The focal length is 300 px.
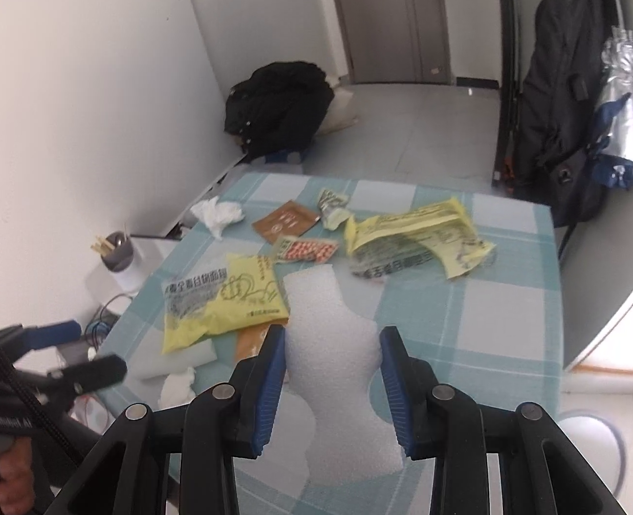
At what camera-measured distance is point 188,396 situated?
21.5 cm

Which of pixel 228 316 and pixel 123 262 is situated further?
pixel 123 262

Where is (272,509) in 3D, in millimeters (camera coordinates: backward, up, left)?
(-154, -175, 34)

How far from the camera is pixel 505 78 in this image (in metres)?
0.65

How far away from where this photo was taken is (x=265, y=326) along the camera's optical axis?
0.858 ft

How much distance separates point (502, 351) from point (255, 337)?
207 millimetres

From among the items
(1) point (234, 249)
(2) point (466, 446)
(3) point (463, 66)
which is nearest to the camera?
(2) point (466, 446)

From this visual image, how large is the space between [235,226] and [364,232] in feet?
0.58

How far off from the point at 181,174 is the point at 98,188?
370 millimetres

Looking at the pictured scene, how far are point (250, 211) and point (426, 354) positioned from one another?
286 millimetres

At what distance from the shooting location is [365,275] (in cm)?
27.8

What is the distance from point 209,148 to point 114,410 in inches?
46.58

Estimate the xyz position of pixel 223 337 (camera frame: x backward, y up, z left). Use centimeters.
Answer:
(-26.8, -7.5, 8.8)

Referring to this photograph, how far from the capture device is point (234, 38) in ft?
3.79

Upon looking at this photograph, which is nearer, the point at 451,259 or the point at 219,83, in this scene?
the point at 451,259

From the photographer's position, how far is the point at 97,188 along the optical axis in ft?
2.58

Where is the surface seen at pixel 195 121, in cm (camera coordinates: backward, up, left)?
(-109.3, 56.4, 51.2)

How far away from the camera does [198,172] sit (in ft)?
3.85

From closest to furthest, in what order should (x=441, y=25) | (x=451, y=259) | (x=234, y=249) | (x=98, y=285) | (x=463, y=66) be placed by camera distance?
1. (x=451, y=259)
2. (x=234, y=249)
3. (x=98, y=285)
4. (x=441, y=25)
5. (x=463, y=66)

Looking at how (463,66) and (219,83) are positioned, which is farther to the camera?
(463,66)

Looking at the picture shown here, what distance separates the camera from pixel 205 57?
1027 millimetres

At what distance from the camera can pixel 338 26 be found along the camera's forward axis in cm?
190.4

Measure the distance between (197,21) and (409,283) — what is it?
1386 millimetres
